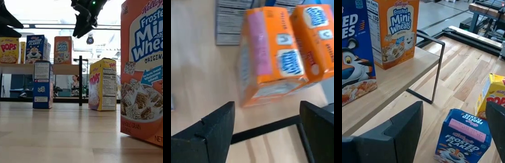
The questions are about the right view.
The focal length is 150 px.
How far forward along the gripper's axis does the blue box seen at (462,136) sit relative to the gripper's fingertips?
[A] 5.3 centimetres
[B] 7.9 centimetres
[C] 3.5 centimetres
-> B
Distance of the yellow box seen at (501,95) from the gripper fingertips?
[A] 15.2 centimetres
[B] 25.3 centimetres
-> B
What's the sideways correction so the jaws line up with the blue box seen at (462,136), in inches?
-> 0.7 inches to the right
